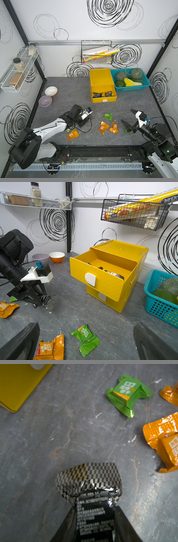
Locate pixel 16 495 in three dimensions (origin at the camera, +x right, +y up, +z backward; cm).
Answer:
(-11.2, -6.2, -16.1)

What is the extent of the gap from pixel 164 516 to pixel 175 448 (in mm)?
91

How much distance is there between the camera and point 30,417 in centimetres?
19.2

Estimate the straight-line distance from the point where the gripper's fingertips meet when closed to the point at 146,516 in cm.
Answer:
9.2

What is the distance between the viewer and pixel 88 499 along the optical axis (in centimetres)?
8.3

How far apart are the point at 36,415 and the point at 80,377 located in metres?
0.11

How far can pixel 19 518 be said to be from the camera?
0.15 metres

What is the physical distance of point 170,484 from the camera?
142 mm

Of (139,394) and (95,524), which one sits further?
(139,394)

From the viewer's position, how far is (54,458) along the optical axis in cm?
16.9

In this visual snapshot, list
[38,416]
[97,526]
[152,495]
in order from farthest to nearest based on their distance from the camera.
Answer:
[38,416], [152,495], [97,526]

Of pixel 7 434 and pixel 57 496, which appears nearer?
pixel 57 496

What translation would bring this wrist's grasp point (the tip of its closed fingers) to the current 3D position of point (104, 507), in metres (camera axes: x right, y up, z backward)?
(0.007, 0.009, 0.013)

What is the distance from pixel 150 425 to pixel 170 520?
0.13 meters

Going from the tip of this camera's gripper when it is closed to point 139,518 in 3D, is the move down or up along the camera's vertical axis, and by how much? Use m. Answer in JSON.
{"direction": "down", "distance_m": 0.035}

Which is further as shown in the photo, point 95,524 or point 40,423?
point 40,423

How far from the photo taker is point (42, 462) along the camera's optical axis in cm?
16.9

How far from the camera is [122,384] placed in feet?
0.55

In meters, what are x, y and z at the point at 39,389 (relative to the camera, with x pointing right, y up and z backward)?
(-0.097, 0.119, -0.206)

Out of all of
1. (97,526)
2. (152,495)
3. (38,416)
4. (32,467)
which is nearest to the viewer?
(97,526)

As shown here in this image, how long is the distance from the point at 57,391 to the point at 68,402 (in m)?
0.03

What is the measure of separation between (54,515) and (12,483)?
0.275 feet

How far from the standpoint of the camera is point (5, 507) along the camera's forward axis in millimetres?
158

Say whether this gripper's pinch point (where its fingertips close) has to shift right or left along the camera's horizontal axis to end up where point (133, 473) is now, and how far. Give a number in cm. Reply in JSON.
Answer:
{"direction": "right", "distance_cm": 6.3}

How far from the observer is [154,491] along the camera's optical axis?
14.2 cm

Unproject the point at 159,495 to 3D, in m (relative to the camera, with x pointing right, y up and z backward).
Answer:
(0.104, -0.059, -0.140)

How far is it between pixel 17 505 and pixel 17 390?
17.6 centimetres
